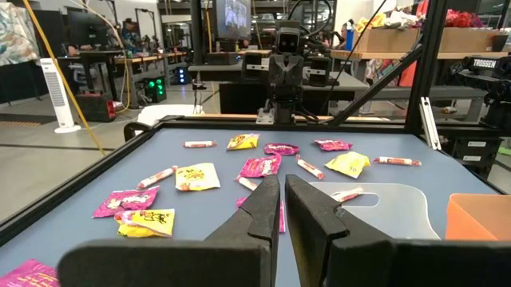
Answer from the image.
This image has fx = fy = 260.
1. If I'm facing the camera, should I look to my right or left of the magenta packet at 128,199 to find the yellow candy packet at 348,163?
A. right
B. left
B. left
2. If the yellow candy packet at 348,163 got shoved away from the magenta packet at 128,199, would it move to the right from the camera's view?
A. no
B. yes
B. yes
